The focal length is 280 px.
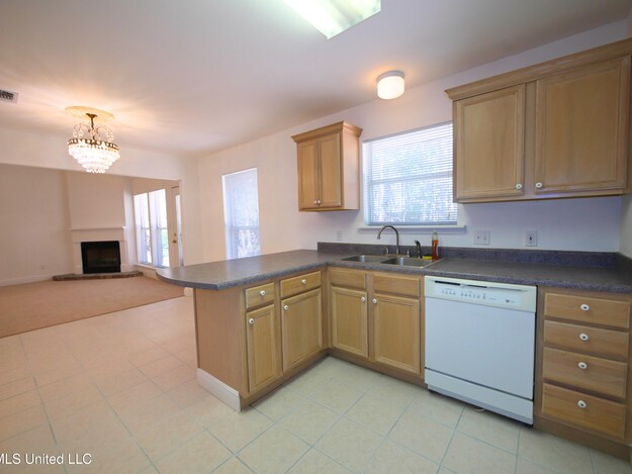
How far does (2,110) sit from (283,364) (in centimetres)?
355

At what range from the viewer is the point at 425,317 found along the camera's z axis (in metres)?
1.96

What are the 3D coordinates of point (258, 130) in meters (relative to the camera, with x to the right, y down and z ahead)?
(-0.74, -1.36, 3.54)

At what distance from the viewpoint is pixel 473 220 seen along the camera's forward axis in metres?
2.27

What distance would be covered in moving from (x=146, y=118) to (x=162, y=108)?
1.26 feet

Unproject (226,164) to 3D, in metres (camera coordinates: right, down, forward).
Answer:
(-1.43, -1.16, 4.40)

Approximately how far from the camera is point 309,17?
60.5 inches

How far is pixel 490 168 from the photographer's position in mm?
1920

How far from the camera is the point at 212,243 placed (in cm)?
479

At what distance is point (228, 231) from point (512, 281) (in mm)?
3908

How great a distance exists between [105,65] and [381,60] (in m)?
2.02

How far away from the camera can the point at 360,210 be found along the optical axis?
2930 millimetres

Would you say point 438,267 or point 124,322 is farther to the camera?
point 124,322

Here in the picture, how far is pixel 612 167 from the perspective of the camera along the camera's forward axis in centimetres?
156

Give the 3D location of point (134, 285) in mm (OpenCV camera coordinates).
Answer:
(-3862, 1038, 5875)

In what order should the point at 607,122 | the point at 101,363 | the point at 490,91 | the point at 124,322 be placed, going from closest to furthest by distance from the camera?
the point at 607,122 < the point at 490,91 < the point at 101,363 < the point at 124,322

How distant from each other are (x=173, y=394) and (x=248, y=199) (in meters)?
2.77

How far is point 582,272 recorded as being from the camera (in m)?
1.68

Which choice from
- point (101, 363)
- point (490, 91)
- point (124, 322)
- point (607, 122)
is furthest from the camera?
point (124, 322)

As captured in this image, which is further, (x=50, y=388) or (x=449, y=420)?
(x=50, y=388)

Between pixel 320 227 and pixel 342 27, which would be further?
pixel 320 227

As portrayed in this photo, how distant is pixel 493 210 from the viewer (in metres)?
2.18

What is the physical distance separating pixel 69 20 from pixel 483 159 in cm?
269
